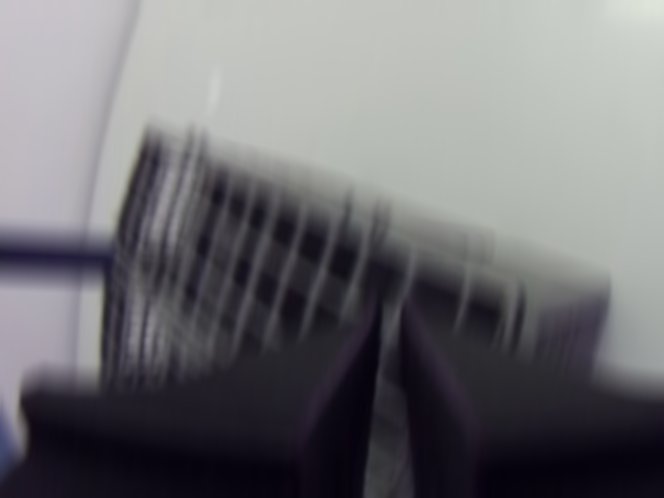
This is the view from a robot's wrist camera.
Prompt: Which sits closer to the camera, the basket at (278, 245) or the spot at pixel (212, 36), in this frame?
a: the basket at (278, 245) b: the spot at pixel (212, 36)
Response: a

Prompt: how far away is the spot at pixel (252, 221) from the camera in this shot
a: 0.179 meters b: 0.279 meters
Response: a

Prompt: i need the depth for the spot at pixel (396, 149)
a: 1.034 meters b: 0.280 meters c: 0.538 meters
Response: b

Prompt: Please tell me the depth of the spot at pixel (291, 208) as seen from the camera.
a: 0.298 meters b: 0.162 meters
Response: b

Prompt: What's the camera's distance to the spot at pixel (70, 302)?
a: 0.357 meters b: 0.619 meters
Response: b

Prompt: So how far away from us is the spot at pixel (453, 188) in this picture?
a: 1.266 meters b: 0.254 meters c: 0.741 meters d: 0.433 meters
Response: b

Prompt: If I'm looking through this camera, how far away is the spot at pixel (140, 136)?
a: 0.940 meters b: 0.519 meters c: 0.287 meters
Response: b

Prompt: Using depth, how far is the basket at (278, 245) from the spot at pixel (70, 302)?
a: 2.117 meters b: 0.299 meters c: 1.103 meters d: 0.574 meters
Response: d

